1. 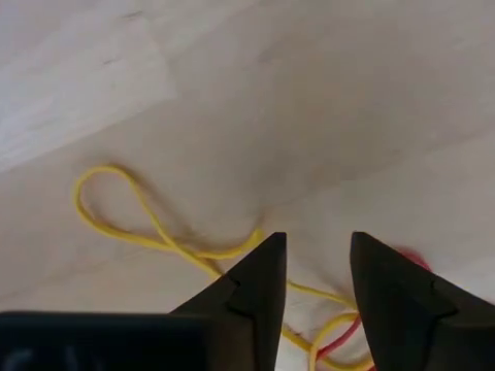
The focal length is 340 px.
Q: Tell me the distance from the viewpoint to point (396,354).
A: Looks like 6.8cm.
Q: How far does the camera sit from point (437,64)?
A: Looks like 9.6cm.
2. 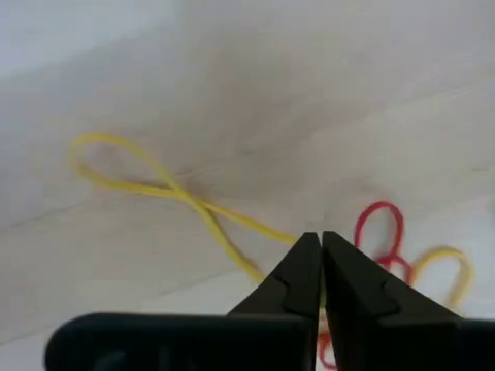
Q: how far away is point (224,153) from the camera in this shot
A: Roughly 12.2cm.
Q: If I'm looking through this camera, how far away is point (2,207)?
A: Approximately 12.5cm.
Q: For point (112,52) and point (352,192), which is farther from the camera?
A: That would be point (352,192).
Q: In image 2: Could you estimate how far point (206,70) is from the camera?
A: Close to 11.2cm.
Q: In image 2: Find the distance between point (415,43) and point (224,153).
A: About 7.8cm, straight-line.
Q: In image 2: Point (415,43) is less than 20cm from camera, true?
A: Yes
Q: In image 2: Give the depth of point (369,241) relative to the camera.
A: It's 13.9cm away.
